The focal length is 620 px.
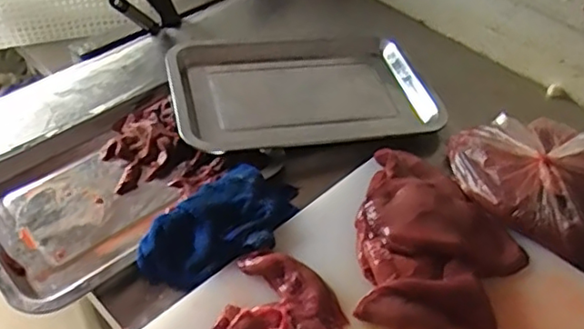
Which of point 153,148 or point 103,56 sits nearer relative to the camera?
point 153,148

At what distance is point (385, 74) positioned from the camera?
2.646 feet

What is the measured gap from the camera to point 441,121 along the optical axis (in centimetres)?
71.0

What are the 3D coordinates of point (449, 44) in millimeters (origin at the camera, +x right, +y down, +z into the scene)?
(225, -170, 883)

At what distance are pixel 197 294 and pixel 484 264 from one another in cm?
25.9

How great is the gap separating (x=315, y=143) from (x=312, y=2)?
1.042 ft

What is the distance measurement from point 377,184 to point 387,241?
0.229ft

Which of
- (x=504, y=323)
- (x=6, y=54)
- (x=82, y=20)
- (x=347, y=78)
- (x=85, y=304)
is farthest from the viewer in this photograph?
(x=85, y=304)

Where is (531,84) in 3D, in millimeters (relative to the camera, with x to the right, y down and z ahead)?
(321, -108, 832)

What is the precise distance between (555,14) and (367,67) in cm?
23.3

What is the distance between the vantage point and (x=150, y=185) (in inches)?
25.78

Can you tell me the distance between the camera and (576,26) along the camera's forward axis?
2.415 feet

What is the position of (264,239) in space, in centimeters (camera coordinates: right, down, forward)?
(-2.6, 7.0, 57.8)

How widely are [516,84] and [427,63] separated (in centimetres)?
12.1

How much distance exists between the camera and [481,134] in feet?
2.16

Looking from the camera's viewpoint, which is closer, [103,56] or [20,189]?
[20,189]

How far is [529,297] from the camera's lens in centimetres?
54.6

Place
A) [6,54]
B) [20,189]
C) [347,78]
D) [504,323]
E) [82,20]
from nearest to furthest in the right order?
[504,323] → [20,189] → [347,78] → [82,20] → [6,54]

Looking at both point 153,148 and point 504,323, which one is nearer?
point 504,323

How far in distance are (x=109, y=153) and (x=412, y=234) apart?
0.34 m

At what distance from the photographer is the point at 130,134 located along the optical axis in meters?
0.69

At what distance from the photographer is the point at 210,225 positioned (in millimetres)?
575

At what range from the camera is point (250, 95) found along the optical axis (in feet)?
2.44
